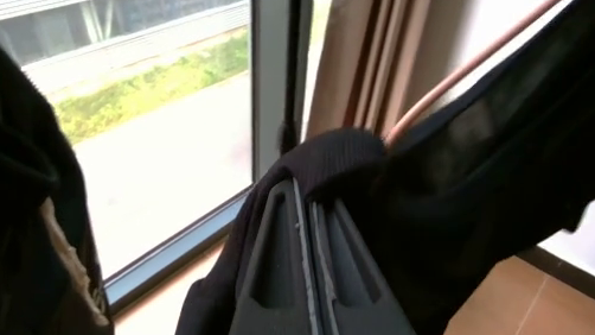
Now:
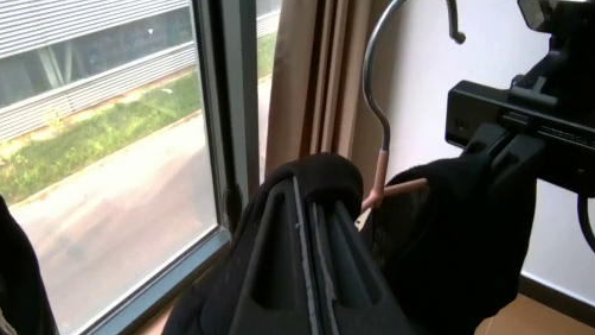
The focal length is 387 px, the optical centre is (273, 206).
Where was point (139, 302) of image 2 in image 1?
[169, 255]
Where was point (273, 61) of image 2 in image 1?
[329, 10]
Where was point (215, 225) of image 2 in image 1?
[250, 182]
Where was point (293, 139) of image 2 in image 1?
[339, 100]
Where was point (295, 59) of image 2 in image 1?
[351, 12]
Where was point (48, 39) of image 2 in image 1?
out of view
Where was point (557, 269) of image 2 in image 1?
out of view
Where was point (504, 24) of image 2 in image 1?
out of view
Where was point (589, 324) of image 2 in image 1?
out of view
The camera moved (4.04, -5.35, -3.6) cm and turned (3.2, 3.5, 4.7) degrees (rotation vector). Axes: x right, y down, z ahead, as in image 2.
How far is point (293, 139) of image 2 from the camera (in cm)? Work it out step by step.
In image 1: (339, 100)
Lens distortion: small
With the camera's turn undone = (339, 100) rotated by (-3.2, -3.5, -4.7) degrees = (306, 120)
Disparity in y = 120 - 139 = -19 px
Pixels from centre = 120 - 206 = -86 px
Depth = (focal length * move down - pixels from centre * move ahead) / disparity = (387 * (-5.35) - (-86) * (-3.6)) / (-19) = (-2070.45 - 309.6) / (-19) = -2380.05 / (-19) = 125.3 cm
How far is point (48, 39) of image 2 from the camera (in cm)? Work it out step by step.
In image 1: out of view, so can't triangulate
Estimated depth: about 70.4 cm
